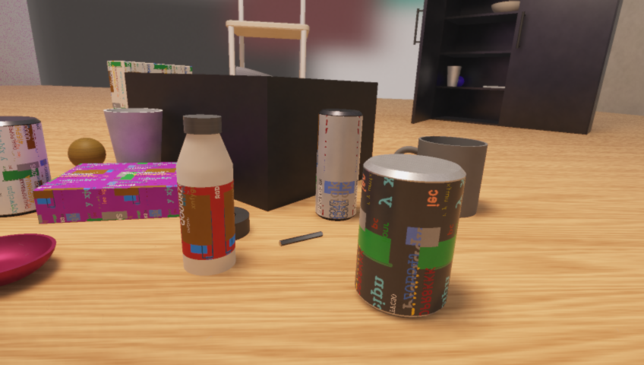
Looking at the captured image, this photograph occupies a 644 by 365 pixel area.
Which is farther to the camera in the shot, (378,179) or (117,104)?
(117,104)

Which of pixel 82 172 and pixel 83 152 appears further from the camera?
pixel 83 152

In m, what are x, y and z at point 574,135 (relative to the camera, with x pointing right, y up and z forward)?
(1.035, 0.191, 1.430)

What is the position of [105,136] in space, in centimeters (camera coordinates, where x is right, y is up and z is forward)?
(-60.0, 12.7, 96.5)

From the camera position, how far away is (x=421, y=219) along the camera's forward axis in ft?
0.761

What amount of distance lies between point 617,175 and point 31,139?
103.2cm

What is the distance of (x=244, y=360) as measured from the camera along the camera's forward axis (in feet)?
0.698

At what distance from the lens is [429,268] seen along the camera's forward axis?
0.798 feet

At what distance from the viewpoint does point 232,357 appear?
21.4 cm

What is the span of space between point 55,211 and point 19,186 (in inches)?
2.30

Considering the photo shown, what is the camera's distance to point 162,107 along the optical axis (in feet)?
1.887

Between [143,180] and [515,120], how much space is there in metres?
1.666

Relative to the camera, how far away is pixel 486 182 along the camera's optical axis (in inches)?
25.57

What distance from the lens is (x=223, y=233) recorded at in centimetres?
30.0

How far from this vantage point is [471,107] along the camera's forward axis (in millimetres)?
1949

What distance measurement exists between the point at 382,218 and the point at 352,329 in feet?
0.263

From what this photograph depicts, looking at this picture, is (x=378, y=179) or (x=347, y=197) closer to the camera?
(x=378, y=179)
